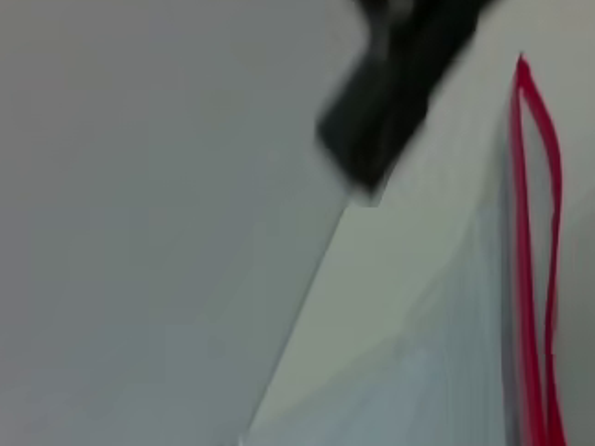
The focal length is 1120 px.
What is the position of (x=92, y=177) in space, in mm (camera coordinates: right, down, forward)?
(-86, -19, 468)

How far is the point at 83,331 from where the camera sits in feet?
1.475

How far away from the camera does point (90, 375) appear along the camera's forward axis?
0.448 metres

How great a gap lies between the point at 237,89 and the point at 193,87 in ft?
0.098

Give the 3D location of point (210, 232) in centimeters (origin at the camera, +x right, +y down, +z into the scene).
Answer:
(-4.0, 0.4, 51.4)

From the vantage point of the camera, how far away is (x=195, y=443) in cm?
48.2

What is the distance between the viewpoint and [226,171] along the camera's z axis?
0.530 meters

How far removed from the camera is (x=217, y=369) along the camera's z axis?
0.500 metres

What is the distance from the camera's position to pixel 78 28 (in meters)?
0.476

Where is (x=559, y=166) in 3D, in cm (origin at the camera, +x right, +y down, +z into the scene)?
(10.6, -2.3, 46.5)

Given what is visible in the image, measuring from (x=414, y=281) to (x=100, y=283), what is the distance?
0.136m

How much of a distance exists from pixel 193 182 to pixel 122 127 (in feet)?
0.148

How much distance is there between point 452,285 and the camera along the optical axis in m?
0.462

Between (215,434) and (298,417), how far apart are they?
0.040 metres

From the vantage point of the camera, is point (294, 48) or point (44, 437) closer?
point (44, 437)

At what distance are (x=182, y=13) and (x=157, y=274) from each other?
4.95 inches

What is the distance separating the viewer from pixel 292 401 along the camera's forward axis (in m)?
0.493

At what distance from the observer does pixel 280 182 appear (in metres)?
0.556

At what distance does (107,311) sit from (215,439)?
0.260 feet
